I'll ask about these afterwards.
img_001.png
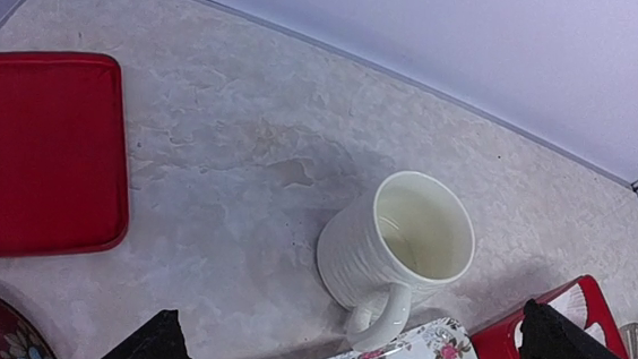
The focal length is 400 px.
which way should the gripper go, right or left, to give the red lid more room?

right

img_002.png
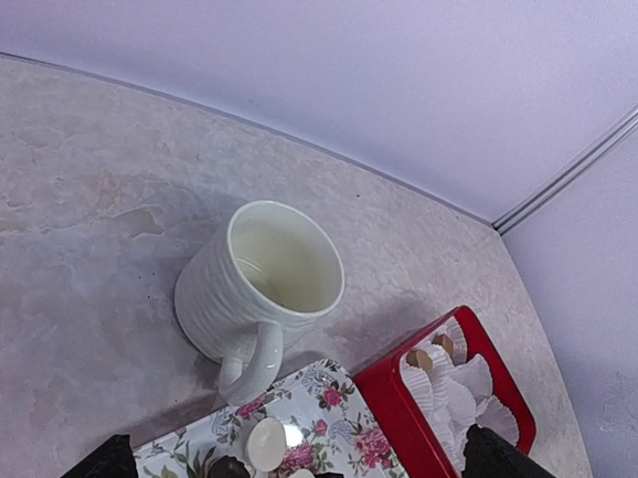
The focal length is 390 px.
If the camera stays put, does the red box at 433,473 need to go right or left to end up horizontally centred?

left

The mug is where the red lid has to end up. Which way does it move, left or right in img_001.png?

right

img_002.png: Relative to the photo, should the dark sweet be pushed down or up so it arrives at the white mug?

up

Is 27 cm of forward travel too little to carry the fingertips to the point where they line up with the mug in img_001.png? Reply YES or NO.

NO

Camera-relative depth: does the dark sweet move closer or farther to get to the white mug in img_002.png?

farther

